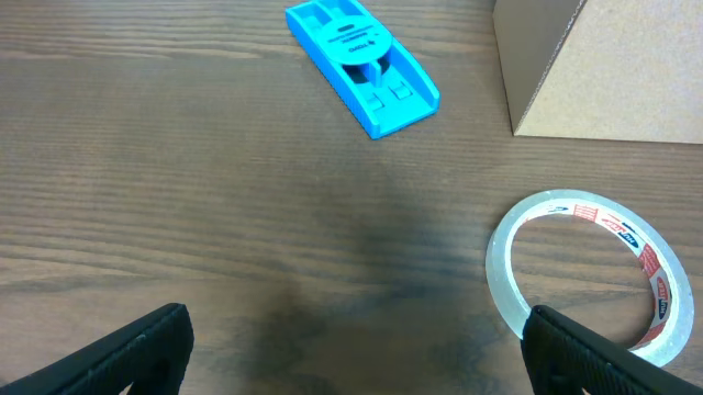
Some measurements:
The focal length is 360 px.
Q1. Approach-axis distance from fingertips to the blue eraser near (379, 80), please. Round it. Answer in a sentence.
A1. The remaining forward travel before the fingers are even with the blue eraser near (379, 80) is 18 cm.

Q2. Should the end effector go left or right so it's aligned with the tape roll near (660, 346)? Answer in a sentence.
A2. The tape roll near (660, 346) is positioned to the gripper's right.

Q3. Depth to the tape roll near (660, 346), please. Round it. Answer in a sentence.
A3. The estimated depth of the tape roll near (660, 346) from the camera is 16 cm.

Q4. to point at the blue eraser near (379, 80) how must the gripper move in left right and up down
Round it. Answer in a sentence.
A4. To point right at the blue eraser near (379, 80), I need to shift 2 cm to the right and 4 cm up.

